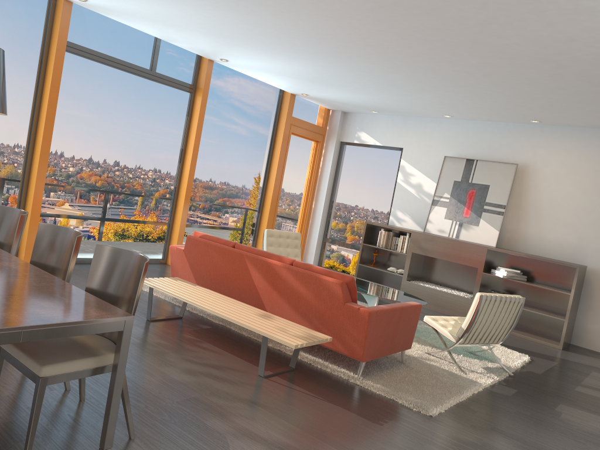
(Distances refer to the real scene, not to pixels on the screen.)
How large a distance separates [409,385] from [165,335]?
216 centimetres

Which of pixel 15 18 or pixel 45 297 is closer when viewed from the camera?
pixel 45 297

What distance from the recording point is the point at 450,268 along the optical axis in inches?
317

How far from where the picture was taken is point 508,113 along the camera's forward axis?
7.68 m

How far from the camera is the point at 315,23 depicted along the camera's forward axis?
17.0ft

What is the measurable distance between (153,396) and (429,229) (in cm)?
619

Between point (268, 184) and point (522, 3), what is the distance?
6076mm

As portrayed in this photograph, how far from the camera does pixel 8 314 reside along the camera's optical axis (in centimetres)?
230

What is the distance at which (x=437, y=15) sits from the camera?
440 centimetres

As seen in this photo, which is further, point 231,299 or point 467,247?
point 467,247

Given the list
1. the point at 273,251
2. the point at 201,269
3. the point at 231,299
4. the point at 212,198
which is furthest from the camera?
the point at 212,198

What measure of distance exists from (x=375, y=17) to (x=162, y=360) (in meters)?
3.48

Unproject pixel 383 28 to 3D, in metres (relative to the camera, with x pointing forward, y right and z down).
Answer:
(4.97, 0.80, -1.84)

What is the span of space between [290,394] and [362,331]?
795 mm

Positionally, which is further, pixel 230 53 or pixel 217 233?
pixel 217 233

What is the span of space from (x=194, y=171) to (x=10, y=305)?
5581 mm

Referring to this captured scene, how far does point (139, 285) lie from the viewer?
2708 mm

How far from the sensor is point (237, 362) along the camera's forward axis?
14.0ft

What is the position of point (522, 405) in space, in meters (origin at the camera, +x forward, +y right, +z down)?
(4.51, 1.94, 1.60)

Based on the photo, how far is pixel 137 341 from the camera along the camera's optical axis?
14.2ft

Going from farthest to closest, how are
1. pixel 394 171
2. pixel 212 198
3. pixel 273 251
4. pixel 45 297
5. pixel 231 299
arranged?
1. pixel 394 171
2. pixel 212 198
3. pixel 273 251
4. pixel 231 299
5. pixel 45 297

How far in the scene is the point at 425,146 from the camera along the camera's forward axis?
30.1ft

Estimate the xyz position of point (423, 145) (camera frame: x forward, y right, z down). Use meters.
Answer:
(9.18, 2.18, -1.32)
